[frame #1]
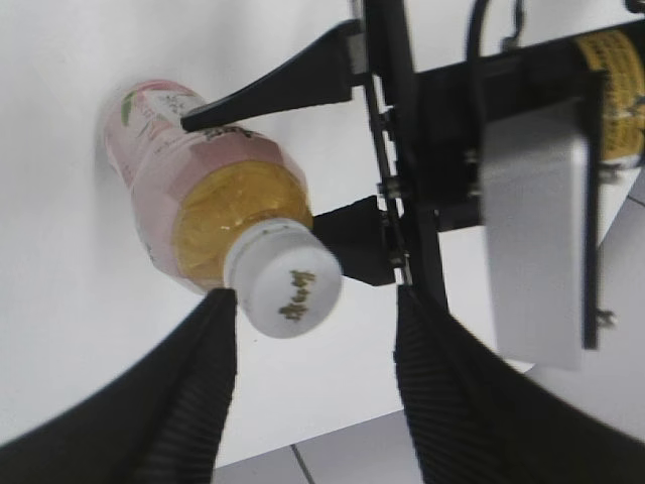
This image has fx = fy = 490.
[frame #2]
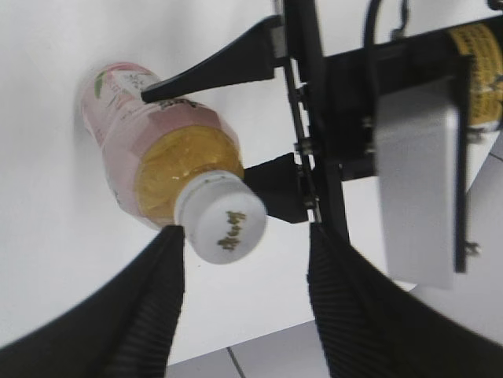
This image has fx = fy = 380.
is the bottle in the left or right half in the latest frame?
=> left
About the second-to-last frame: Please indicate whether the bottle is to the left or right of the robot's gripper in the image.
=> left
